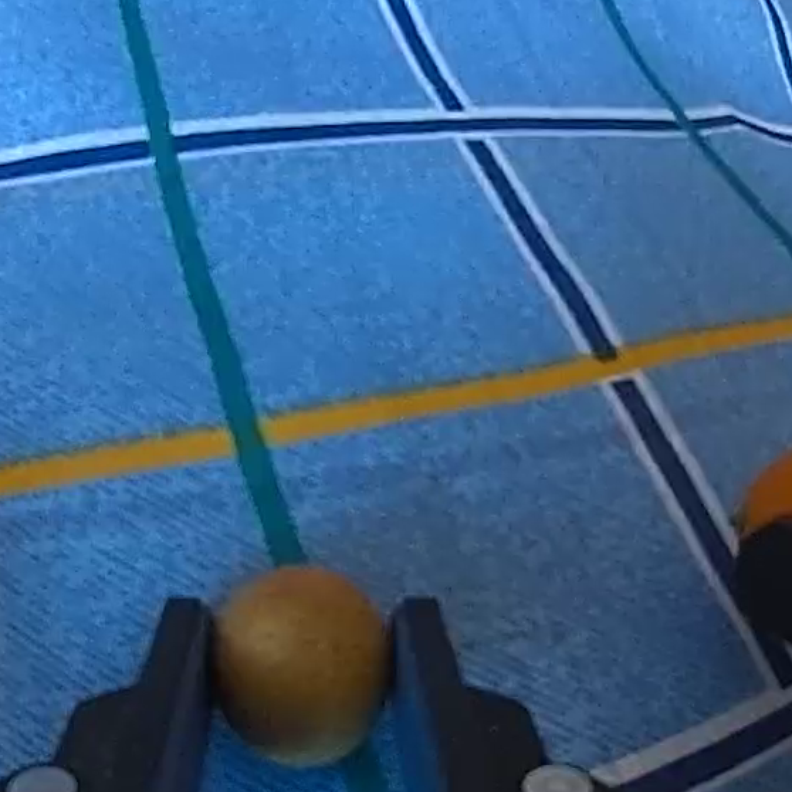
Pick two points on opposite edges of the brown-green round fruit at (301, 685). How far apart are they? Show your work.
Physical size ≈ 2.8 cm
Opposite edges: (301, 565), (301, 767)
Apparent size = 767 - 565 = 202 px
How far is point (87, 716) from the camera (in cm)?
9.4
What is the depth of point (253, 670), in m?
0.108
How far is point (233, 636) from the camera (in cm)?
11.1
